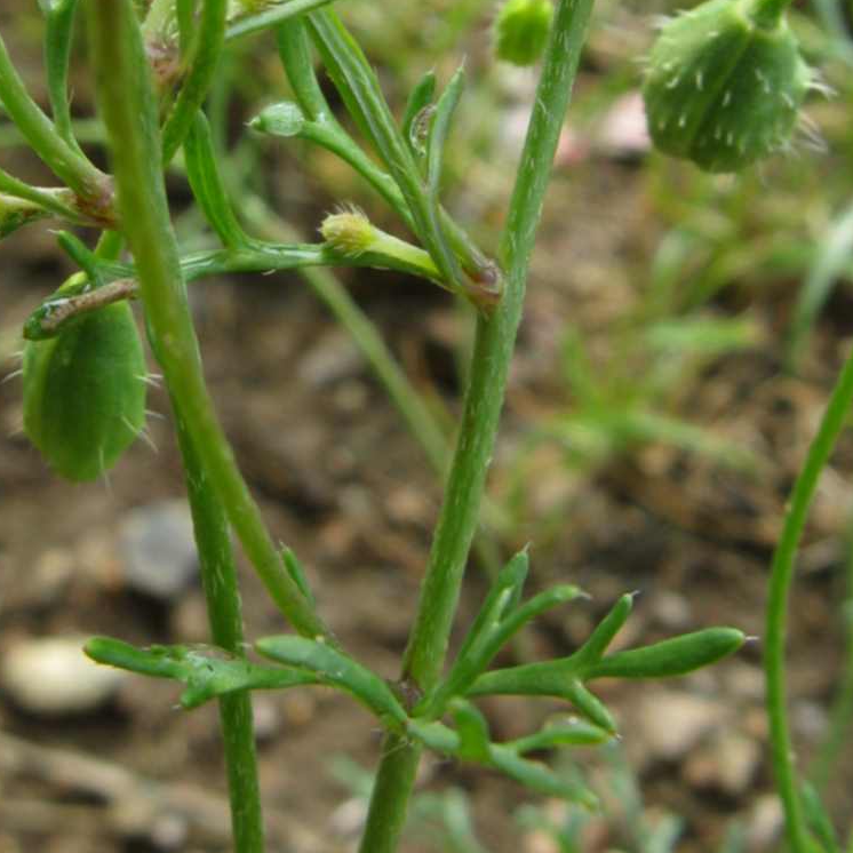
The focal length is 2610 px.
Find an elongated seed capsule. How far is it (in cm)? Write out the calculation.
Location: (86, 392)
Edge pixels: (68, 478), (110, 304)
Span in the image = √((110 − 68)² + (478 − 304)²) = 179 px
Real span ≈ 1.3 cm
Distance = focal length × real span ÷ span in the image = 2610 × 1.3 ÷ 179 = 19.0 cm
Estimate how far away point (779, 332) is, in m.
0.37
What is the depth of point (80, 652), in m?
0.32
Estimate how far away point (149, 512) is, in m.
0.35
